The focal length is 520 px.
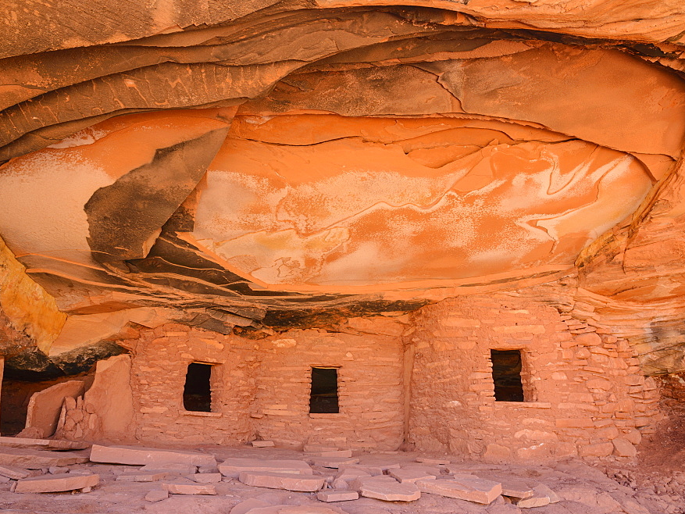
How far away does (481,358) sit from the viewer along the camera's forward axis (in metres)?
5.46

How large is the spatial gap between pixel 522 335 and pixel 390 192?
217 cm

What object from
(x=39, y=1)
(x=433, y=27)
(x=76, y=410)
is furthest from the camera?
(x=76, y=410)

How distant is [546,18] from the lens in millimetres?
2837

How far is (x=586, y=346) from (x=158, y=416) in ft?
15.4

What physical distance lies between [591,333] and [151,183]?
4530mm

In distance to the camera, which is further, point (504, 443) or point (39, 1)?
point (504, 443)

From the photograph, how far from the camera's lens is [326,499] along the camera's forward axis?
3614 mm

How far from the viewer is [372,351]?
6.62m

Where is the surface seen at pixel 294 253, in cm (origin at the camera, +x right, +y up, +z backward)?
(-49, 4, -522)

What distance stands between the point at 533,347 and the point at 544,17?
3.51 metres

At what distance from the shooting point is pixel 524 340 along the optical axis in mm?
5443

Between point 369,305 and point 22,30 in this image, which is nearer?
point 22,30

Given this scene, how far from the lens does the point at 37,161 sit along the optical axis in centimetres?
381

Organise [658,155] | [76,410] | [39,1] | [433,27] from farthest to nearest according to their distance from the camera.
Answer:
[76,410] > [658,155] > [433,27] > [39,1]

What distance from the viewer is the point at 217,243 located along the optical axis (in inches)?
193

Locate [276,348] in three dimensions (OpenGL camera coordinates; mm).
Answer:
(-845, -1181, -6697)

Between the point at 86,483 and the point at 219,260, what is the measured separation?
7.43 feet

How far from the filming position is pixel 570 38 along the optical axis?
123 inches

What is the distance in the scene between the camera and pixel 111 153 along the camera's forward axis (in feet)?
12.4

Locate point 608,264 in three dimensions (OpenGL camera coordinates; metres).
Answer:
(2.69, -0.07, -5.32)

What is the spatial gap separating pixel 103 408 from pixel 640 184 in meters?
5.73

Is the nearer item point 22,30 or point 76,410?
point 22,30
